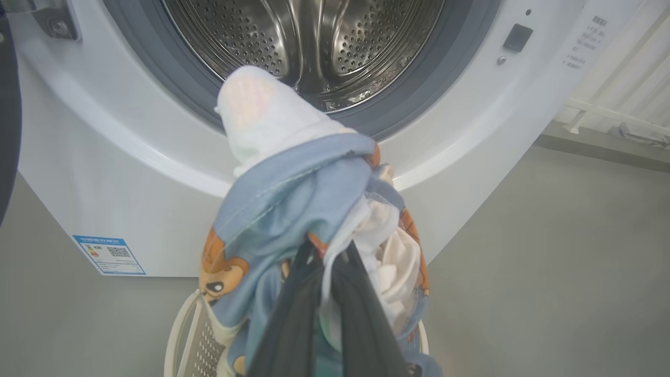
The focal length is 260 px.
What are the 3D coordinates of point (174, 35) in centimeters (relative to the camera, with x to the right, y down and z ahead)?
(-15.5, -16.2, 24.0)

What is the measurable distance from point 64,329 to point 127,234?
20.3 cm

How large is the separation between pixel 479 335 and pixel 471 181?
361mm

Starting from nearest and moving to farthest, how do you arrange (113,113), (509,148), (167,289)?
(113,113) < (509,148) < (167,289)

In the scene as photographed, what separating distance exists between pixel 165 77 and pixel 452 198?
37.8 cm

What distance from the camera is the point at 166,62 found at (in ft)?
0.74

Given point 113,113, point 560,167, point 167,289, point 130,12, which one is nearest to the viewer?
point 130,12

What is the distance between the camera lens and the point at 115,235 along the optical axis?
1.139 ft

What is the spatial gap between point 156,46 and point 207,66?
0.224ft

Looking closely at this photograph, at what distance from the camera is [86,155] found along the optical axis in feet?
0.84

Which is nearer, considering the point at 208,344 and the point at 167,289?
the point at 208,344

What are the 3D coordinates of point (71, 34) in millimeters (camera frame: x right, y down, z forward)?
(-218, -139, 196)

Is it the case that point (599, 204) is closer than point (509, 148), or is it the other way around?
point (509, 148)

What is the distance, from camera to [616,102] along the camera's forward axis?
1.35 meters

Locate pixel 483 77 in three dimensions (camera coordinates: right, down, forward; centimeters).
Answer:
(16.0, -13.5, 27.2)

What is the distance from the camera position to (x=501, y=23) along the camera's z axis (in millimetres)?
235

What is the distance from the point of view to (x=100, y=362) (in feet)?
1.17

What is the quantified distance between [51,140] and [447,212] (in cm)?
49.2

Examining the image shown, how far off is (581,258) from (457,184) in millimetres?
741

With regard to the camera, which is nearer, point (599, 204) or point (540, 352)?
point (540, 352)

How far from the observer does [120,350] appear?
1.230 ft

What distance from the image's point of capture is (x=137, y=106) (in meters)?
0.25

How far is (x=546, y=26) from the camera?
23.7cm
